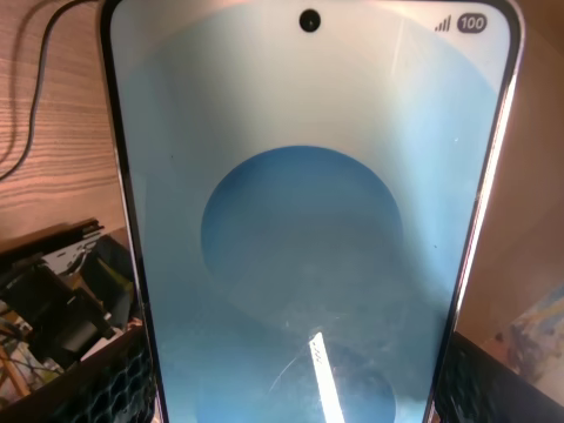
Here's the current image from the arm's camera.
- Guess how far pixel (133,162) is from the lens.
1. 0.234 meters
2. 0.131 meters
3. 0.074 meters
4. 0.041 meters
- 3
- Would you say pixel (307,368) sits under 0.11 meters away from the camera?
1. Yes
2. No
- 1
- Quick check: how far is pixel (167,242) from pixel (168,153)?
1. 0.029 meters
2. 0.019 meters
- 2
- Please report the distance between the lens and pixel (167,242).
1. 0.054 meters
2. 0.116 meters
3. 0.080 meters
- 3
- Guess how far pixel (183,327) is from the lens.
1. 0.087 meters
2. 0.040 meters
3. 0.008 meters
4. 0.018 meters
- 1
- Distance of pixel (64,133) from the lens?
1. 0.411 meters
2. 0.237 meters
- 1
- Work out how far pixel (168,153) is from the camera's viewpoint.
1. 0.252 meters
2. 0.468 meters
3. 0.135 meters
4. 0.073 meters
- 4
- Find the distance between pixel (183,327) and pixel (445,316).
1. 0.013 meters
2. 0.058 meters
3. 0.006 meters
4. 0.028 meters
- 2
